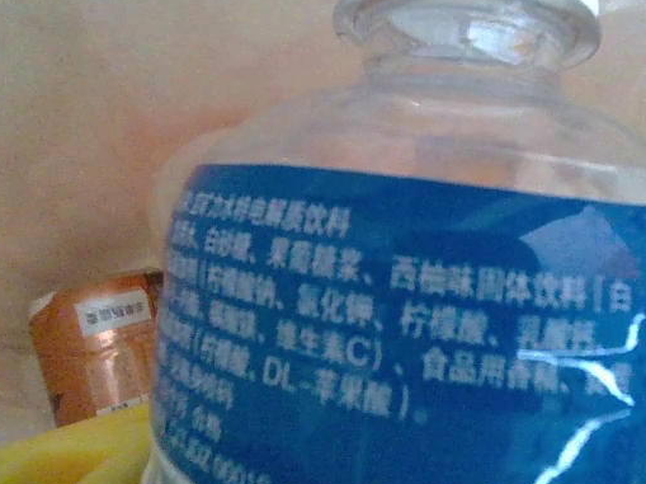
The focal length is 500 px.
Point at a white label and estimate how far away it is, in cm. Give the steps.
Position in the image: (100, 315)
Edge pixels: (109, 296), (118, 328)
Size in pixels = √((118 - 109)² + (328 - 296)²) = 33 px
True size ≈ 1.4 cm
Depth = focal length · true size / size in pixels = 500 · 1.4 / 33 = 21.2 cm
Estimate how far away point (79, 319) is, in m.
0.207
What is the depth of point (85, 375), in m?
0.206
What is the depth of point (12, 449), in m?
0.069
